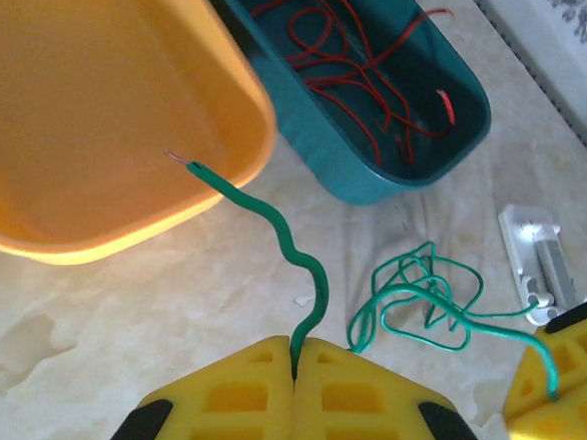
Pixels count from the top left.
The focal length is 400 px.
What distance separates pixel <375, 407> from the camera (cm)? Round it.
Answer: 7
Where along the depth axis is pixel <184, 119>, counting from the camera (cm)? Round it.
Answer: 27
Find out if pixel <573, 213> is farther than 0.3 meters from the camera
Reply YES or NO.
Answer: YES
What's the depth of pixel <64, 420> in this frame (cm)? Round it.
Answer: 19
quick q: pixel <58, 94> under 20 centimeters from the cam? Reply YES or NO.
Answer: NO
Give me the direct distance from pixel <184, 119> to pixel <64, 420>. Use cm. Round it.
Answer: 19
